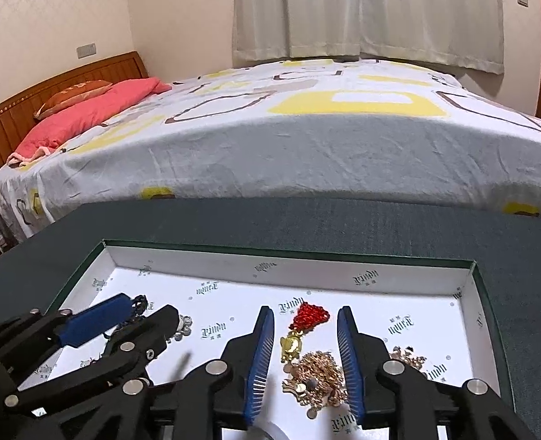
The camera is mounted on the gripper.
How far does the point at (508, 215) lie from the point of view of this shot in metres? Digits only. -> 0.259
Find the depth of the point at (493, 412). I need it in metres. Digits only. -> 0.042
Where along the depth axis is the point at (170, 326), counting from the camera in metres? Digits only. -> 0.139
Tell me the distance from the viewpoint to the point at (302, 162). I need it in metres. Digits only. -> 0.360
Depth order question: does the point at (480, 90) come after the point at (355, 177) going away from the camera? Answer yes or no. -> Yes.
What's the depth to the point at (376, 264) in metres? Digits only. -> 0.174
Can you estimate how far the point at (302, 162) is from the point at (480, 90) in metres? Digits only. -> 1.696
